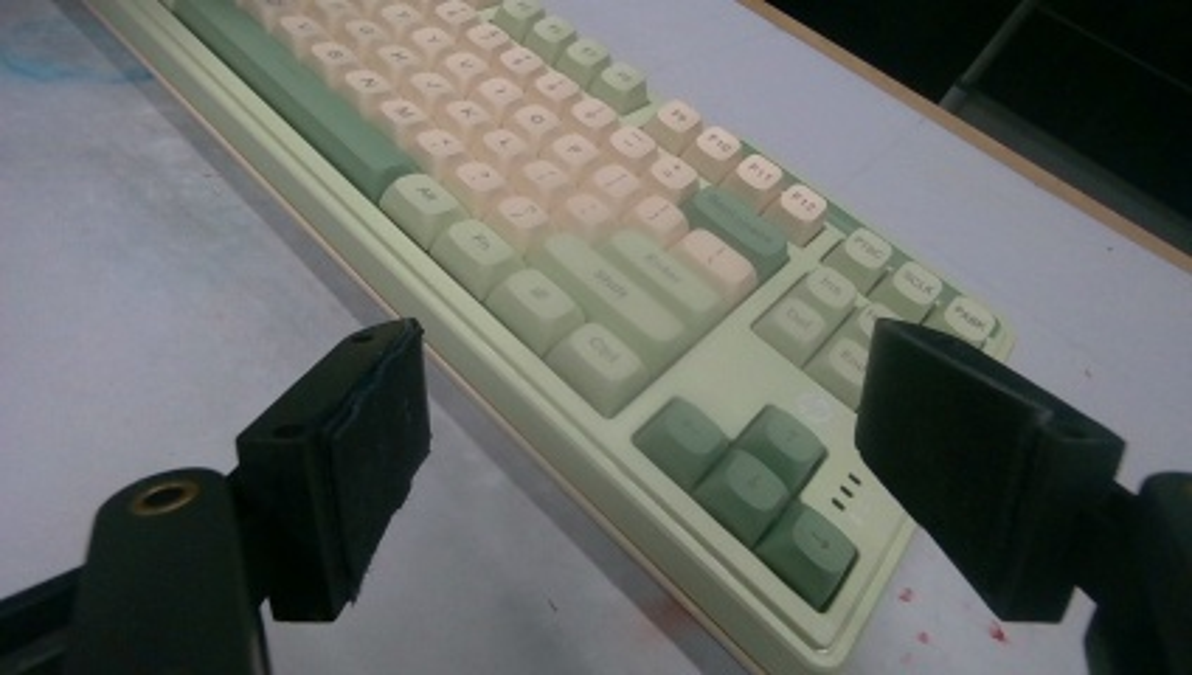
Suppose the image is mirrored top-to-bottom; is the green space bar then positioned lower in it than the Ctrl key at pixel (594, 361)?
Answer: Yes
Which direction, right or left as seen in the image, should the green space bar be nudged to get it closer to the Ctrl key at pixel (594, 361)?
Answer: Right
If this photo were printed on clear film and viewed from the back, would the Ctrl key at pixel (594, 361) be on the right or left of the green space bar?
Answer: Left
